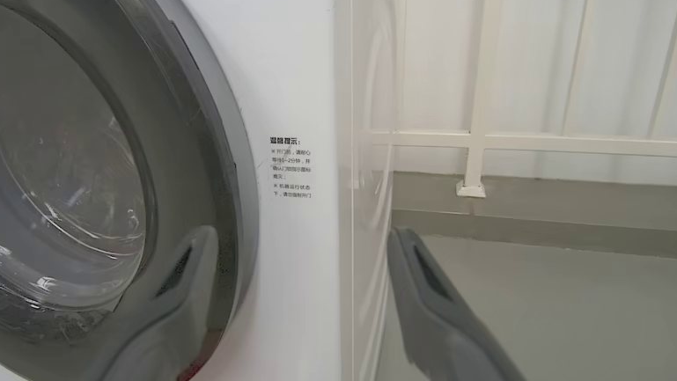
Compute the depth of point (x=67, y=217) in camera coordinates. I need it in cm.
The camera is 45.9 cm from point (x=67, y=217).
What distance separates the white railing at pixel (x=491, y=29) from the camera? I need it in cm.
I'd estimate 112.3 cm.
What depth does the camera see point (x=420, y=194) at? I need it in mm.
Close to 1294 mm.
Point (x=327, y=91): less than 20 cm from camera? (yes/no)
no
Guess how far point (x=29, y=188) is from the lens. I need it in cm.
Looks like 45.9 cm.
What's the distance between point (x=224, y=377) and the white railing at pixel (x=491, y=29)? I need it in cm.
Around 103.6 cm, point to point.
